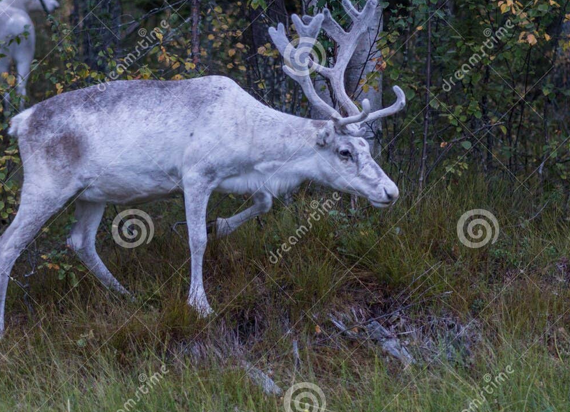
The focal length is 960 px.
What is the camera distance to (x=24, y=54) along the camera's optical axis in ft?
41.3

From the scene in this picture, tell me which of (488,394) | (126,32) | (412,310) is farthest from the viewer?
(126,32)

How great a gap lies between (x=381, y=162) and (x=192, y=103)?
254 centimetres

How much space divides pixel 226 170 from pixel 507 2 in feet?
9.43

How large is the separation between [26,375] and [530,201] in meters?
4.73

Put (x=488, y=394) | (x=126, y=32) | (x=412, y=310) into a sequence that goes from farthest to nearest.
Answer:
(x=126, y=32)
(x=412, y=310)
(x=488, y=394)

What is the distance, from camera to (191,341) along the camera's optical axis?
6.73 m

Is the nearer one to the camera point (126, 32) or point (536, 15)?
point (536, 15)

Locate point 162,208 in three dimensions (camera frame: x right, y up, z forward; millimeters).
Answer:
(-1145, -25, 8893)

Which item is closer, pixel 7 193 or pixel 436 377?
pixel 436 377

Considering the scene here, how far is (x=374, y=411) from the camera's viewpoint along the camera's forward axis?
5873 mm

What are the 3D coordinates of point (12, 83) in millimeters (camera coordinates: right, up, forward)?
(-2227, 998, 7663)

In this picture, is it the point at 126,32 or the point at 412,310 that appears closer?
the point at 412,310

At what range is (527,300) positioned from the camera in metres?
7.18

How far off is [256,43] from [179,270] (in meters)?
3.20

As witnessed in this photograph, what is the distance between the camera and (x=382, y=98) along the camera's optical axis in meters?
9.50

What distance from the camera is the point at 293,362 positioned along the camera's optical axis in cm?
667

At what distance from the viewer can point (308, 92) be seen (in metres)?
7.10

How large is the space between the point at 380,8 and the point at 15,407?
15.4 feet

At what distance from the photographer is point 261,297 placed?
7.22 m

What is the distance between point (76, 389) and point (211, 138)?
2.00m

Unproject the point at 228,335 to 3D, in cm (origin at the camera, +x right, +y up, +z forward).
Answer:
(-41, -93, 691)

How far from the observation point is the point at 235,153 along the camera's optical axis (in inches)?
271
